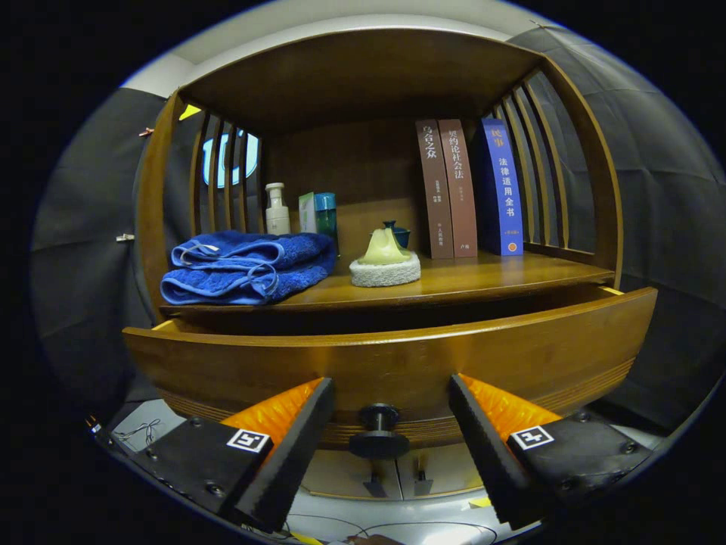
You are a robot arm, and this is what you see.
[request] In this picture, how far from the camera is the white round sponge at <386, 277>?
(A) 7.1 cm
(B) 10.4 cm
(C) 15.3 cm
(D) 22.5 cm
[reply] (D) 22.5 cm
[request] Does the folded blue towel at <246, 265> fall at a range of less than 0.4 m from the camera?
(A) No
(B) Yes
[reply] (B) Yes
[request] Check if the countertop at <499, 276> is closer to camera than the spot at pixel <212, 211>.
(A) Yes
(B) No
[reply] (A) Yes
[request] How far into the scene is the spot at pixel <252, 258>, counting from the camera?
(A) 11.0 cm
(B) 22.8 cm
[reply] (B) 22.8 cm
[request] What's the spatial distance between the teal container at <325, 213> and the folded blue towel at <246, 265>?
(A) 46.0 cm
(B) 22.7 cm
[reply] (B) 22.7 cm
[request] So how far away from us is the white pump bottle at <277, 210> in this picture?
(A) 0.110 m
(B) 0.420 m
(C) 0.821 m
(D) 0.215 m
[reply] (B) 0.420 m
